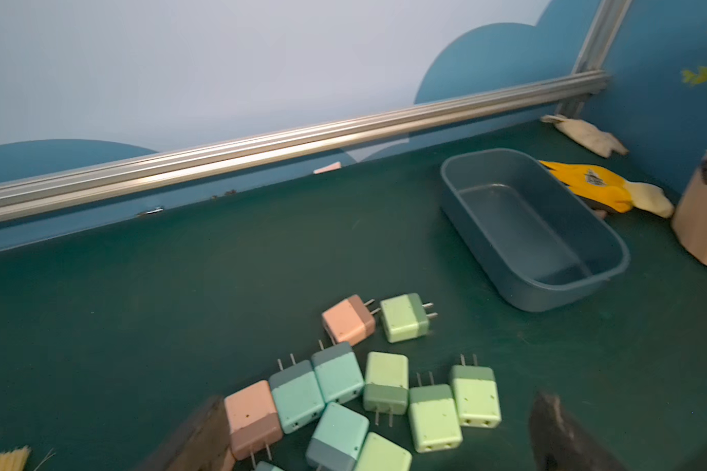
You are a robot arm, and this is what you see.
* **the pink plug at (252, 418) horizontal side vs hand:** left
* **the pink plug at (252, 418) depth along approach from the jaw tips (centimetres):** 11.7
* **fingertip plane to the plugs at (385, 383) (centimetres):** 14.7
* **gripper line to the pink plug at (252, 418), vertical (wrist cam) (centimetres; positive means down):** 19.6
